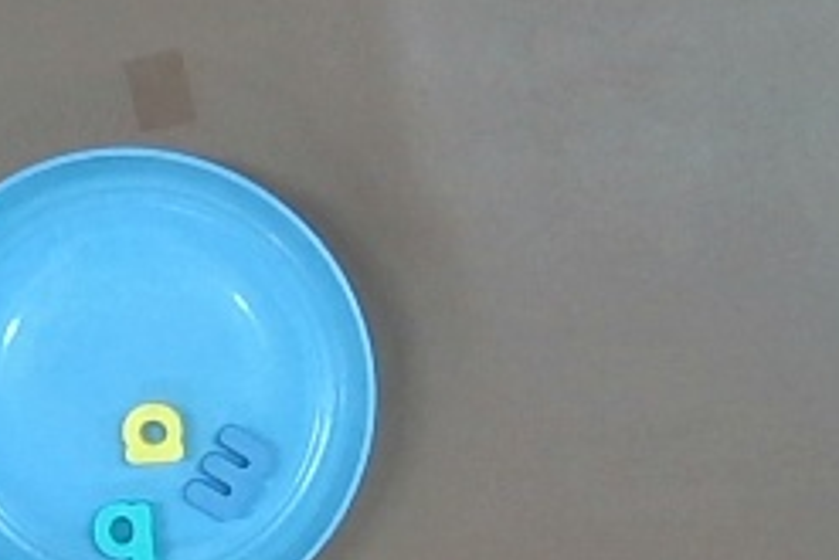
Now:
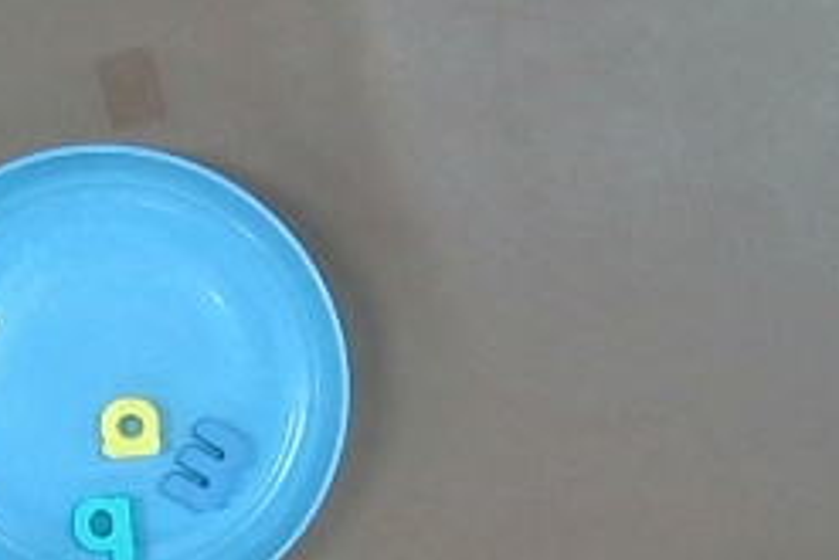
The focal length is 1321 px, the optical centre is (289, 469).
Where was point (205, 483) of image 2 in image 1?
[227, 491]
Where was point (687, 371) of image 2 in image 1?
[715, 386]
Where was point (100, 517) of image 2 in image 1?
[120, 524]
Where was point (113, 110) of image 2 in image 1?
[142, 113]
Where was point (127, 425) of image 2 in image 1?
[149, 431]
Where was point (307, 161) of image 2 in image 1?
[336, 168]
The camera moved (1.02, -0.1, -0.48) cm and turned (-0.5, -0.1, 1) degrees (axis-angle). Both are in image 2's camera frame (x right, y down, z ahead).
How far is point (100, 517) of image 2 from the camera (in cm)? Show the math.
In image 1: (120, 524)
Lens distortion: small
With the camera's turn undone = (120, 524) rotated by (0.5, 0.1, -1) degrees = (123, 515)
Disparity in x = 123 - 100 = 23 px
Pixels from centre = 123 - 289 = -166 px
Depth = (focal length · move right - pixels from centre · move ahead) / disparity = (1321 · 1.02 - (-166) · (-0.48)) / 23 = (1347.42 - 79.68) / 23 = 1267.74 / 23 = 55.1 cm
